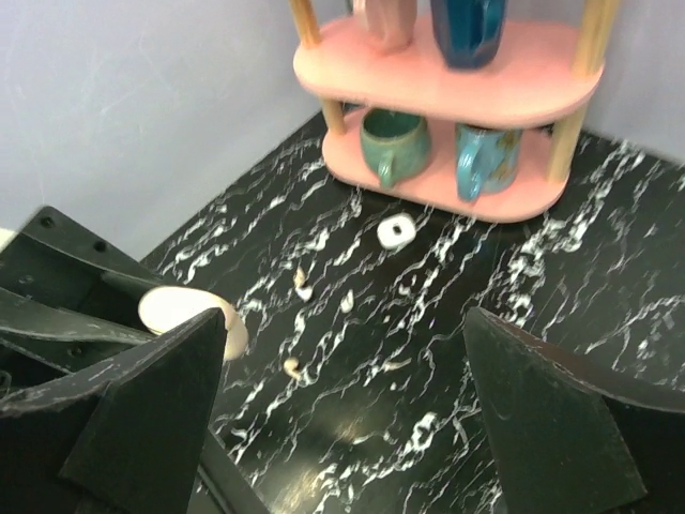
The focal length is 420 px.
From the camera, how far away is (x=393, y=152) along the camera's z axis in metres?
0.582

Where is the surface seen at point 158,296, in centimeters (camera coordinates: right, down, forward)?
(-9.6, 1.8, 21.3)

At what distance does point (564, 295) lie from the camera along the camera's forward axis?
524mm

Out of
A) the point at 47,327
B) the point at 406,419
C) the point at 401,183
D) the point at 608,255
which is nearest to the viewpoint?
the point at 47,327

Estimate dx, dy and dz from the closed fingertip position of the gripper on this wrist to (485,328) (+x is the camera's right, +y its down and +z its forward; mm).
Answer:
(44, 1, -22)

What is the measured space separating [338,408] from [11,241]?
0.382 m

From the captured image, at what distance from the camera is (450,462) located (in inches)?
17.86

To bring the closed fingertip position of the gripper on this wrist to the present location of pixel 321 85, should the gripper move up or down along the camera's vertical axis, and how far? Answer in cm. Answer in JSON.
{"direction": "up", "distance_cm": 25.1}

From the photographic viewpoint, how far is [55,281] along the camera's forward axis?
24.7 centimetres

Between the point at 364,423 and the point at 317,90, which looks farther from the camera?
the point at 317,90

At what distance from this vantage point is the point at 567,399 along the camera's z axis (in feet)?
0.260

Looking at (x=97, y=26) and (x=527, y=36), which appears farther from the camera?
(x=97, y=26)

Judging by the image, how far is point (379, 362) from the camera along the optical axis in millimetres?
532

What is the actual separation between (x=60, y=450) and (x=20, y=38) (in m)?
0.640

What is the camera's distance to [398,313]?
1.844 ft

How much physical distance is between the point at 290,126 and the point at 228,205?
20.8 cm

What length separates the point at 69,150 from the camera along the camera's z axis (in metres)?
0.604

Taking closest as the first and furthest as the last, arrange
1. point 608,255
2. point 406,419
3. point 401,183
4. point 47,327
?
point 47,327 → point 406,419 → point 608,255 → point 401,183

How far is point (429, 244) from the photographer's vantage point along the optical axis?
1.998 ft

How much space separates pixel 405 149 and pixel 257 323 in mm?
323

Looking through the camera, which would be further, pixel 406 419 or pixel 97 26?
pixel 97 26

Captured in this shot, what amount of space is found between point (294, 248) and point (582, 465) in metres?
0.603

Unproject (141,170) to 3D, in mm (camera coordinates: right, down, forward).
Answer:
(-342, -151, 695)

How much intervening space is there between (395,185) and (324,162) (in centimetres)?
17.1

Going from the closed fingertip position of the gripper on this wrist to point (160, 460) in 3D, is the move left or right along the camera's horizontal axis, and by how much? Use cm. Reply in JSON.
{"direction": "left", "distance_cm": 4.2}

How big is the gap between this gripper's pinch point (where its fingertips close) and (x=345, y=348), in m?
0.414

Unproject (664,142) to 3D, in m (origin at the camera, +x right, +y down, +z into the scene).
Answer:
(0.451, -0.168, 0.589)
